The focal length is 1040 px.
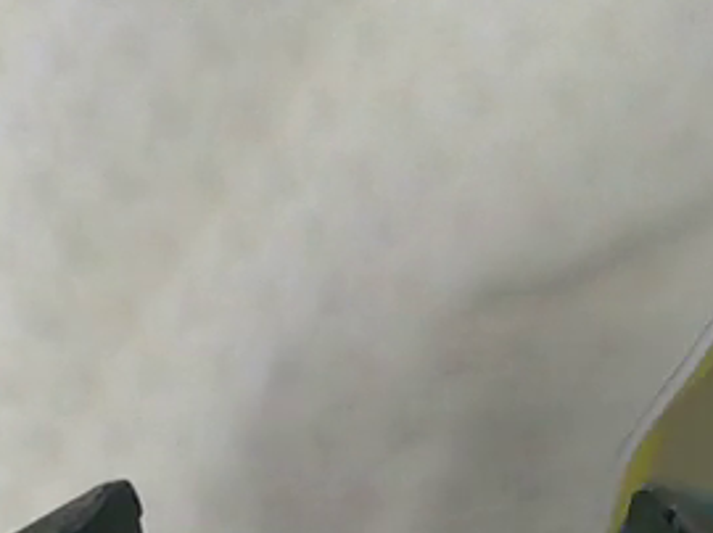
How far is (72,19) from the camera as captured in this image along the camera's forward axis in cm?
21.9

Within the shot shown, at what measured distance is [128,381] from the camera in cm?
21.6

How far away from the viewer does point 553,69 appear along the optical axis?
0.21 metres

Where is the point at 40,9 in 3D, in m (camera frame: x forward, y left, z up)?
(0.220, 0.063, 0.051)

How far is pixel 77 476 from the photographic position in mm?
216

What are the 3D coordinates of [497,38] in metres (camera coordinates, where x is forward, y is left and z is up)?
(0.208, -0.028, 0.044)

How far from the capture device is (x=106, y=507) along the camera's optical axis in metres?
0.13

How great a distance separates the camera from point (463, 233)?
20.7 centimetres

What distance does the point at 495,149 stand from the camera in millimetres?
206

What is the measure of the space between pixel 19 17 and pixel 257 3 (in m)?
0.05

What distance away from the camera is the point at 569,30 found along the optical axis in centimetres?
20.7

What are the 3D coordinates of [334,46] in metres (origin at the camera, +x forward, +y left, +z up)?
(0.214, 0.004, 0.043)

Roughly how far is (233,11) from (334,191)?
4.1 cm

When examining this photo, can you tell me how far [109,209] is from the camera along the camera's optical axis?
218 millimetres
